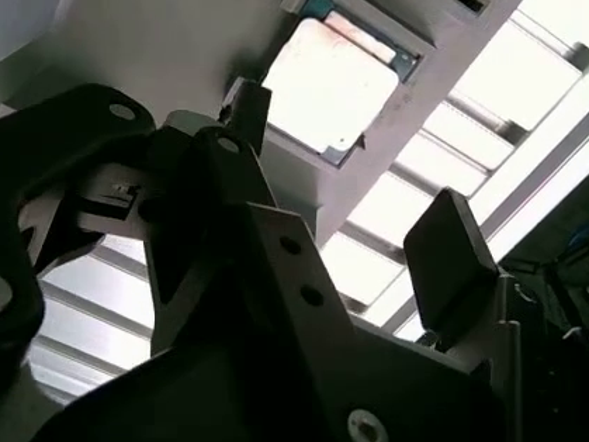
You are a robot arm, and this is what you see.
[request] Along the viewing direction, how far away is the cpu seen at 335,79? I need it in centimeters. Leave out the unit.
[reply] 20.2
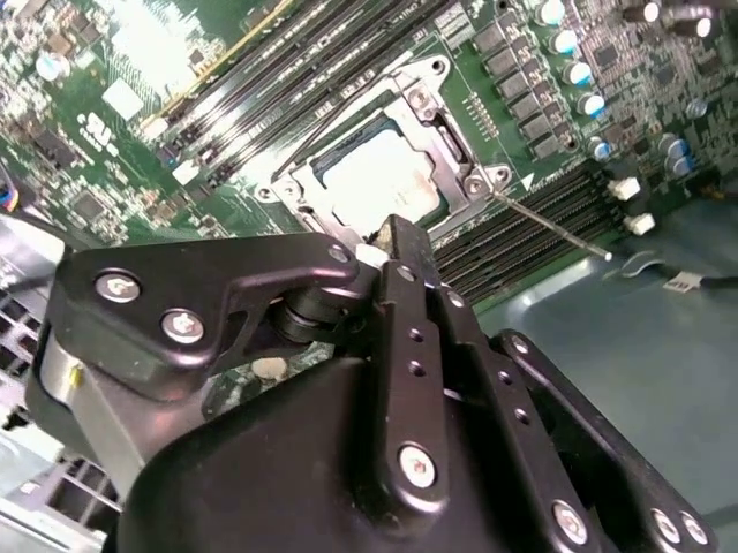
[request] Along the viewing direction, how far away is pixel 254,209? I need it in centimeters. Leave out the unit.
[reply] 21.9
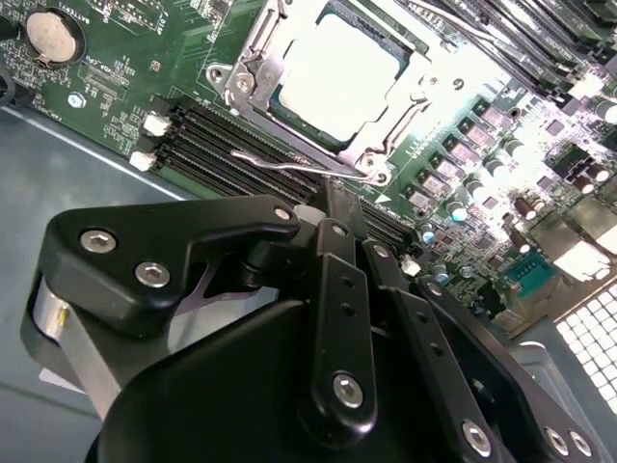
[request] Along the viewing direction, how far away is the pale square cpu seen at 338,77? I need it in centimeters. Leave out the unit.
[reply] 16.5
